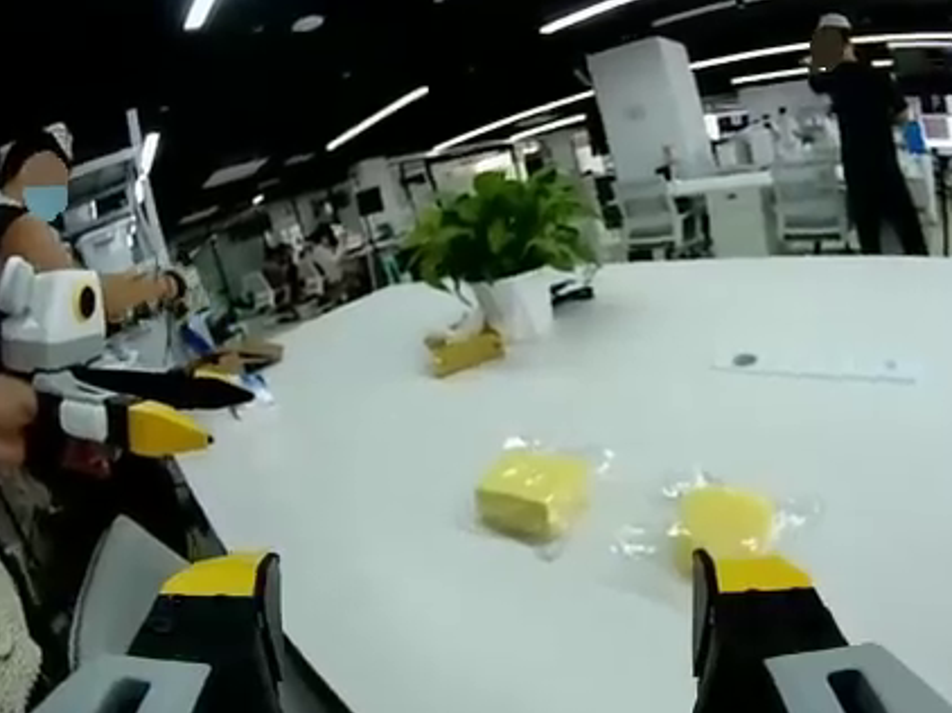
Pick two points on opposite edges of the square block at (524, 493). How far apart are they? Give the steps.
Actual size ≈ 10.0 cm
Endpoints: (476, 484), (582, 506)
Size in the image = √((582 − 476)² + (506 − 484)²) = 108 px
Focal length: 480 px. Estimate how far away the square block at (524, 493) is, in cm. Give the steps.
Distance = focal length × actual size ÷ size in the image = 480 × 10.0 ÷ 108 = 44.4 cm
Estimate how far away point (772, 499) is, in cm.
34.6
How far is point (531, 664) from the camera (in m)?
0.275
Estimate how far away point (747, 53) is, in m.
4.600
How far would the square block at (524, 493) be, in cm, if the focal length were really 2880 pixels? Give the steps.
Distance = focal length × actual size ÷ size in the image = 2880 × 10.0 ÷ 108 = 266.7 cm
